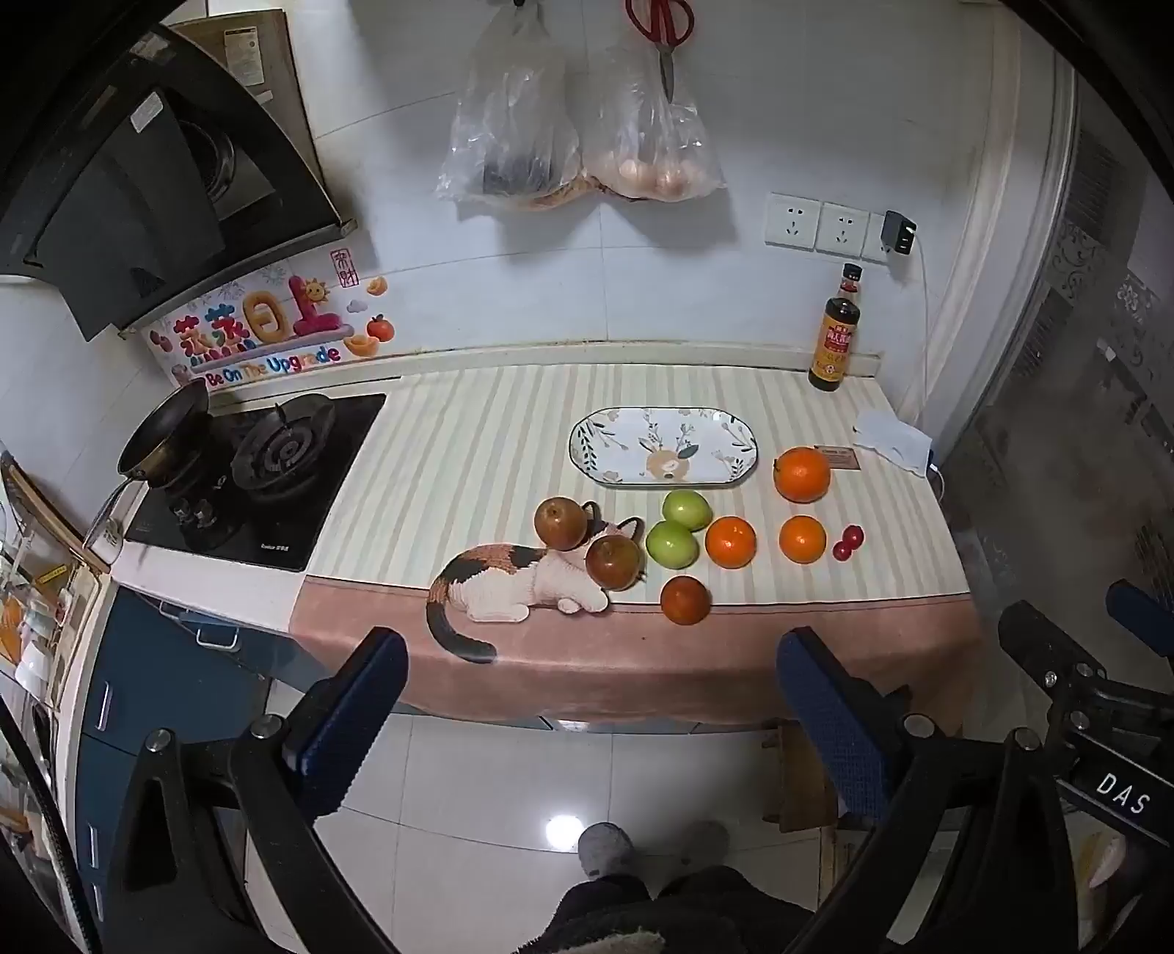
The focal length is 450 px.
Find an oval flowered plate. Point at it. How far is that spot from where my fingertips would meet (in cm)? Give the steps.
Where the fingertips would meet: at (589, 616), depth ≈ 13.1 cm
Oval flowered plate: at (664, 448), depth ≈ 66.1 cm
Forward = object depth − fingertip depth = 66.1 − 13.1 = 53.0 cm
Right of the fingertips ≈ 11.0 cm
Down from the fingertips ≈ -11.0 cm
Straight-line distance = √(forward² + right² + down²) = √(53.0² + 11.0² + (-11.0)²) = 55.2 cm
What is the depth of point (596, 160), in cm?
47.0
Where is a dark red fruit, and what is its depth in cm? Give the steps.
Location: (686, 599)
Edge pixels: (668, 618), (702, 584)
Size in pixels = √((702 − 668)² + (618 − 584)²) = 48 px
Actual size ≈ 5.3 cm
Depth = focal length × actual size / size in pixels = 450 × 5.3 / 48 = 49.7 cm
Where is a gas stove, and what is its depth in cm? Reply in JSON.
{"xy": [257, 478], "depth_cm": 66.9}
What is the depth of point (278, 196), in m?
0.442
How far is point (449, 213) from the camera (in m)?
0.589
